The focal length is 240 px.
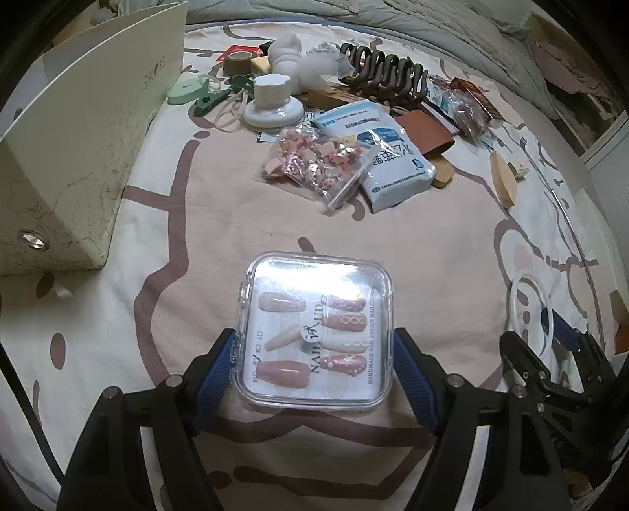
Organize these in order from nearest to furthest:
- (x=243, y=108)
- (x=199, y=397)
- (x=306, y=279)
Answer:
(x=199, y=397)
(x=306, y=279)
(x=243, y=108)

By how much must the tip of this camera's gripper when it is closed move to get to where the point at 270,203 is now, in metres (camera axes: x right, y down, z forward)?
(-0.025, -0.075, 0.010)

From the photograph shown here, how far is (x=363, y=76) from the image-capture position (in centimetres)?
16.8

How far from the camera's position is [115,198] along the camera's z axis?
0.12 meters

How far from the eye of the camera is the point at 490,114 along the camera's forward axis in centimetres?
21.1

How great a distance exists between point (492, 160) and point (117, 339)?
38.4 centimetres

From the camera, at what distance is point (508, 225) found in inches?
6.99

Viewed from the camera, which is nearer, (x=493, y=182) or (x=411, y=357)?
(x=411, y=357)

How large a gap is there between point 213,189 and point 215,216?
2.1 centimetres

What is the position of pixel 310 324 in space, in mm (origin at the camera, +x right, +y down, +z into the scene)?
(-1, 26, 111)

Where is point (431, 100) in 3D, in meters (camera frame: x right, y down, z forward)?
(0.141, -0.199, 0.207)

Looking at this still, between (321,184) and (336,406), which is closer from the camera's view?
(336,406)

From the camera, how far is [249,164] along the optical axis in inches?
5.85

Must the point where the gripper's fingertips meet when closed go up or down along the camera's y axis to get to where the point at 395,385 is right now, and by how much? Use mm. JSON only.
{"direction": "down", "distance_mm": 26}

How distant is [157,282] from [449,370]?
174mm

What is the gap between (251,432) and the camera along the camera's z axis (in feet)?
0.31

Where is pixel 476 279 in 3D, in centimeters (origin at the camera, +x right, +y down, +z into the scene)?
(11.8, 0.7, 14.5)

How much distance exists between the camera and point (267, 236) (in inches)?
5.20

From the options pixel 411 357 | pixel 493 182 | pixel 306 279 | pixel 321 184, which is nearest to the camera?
pixel 411 357

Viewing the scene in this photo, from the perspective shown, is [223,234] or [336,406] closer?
[336,406]

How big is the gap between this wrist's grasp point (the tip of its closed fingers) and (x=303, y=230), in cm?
5.8

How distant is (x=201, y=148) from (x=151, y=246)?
0.08 metres

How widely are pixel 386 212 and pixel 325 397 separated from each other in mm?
119

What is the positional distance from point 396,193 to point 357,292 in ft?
0.26

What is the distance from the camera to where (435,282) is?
138 millimetres

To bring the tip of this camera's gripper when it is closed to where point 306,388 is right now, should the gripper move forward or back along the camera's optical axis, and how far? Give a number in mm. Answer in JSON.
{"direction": "back", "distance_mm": 30}

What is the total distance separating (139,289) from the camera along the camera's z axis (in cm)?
10.6
